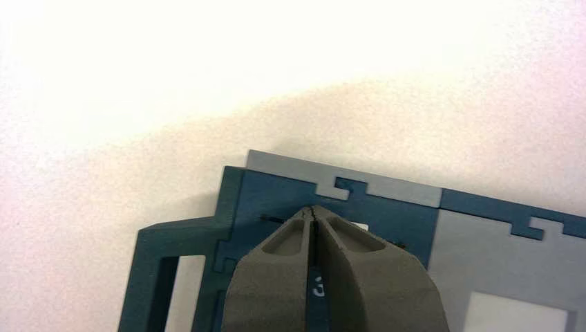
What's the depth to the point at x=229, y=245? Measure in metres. Around 0.150 m.
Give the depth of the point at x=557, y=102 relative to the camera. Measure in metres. Around 0.233 m.
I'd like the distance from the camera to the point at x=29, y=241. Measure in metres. Around 0.240 m.
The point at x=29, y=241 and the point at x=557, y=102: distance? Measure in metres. Around 0.435 m.
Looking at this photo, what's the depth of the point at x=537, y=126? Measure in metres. Around 0.233 m.
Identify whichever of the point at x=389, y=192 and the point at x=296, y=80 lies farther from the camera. The point at x=296, y=80.
